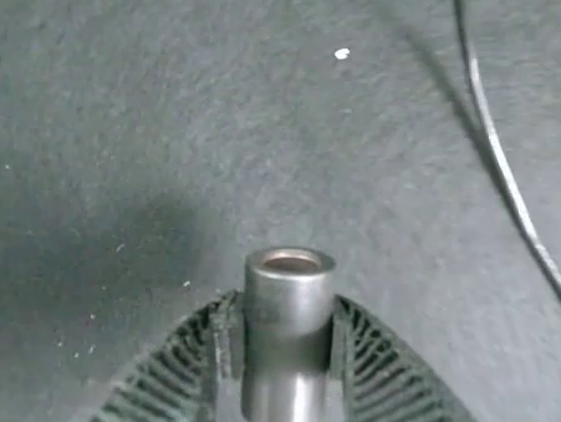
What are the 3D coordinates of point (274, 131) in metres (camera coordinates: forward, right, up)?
(0.183, -0.002, 0.026)

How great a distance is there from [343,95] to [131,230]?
0.082 metres

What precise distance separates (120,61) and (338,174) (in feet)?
0.257

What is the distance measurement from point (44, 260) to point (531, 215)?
0.525ft

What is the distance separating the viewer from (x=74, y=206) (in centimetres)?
18.4

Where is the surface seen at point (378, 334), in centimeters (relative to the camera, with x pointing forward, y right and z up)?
(11.4, 2.0, -2.5)

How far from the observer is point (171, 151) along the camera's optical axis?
183 millimetres

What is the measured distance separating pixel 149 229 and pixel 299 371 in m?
0.085

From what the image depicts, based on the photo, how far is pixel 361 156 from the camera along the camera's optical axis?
0.603ft

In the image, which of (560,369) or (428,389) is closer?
(428,389)

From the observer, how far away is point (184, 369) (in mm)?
102

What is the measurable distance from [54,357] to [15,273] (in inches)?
1.17

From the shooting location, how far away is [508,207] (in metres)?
0.184

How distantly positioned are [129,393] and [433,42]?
14.4 cm

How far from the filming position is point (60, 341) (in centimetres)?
18.4

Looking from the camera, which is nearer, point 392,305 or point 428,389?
point 428,389

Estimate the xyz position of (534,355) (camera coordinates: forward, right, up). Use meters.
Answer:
(0.185, 0.086, -0.049)

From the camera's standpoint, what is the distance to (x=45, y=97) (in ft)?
0.601

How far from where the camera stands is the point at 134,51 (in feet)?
0.601

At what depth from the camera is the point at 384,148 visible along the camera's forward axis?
18.4 centimetres

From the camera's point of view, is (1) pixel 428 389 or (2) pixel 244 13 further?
(2) pixel 244 13
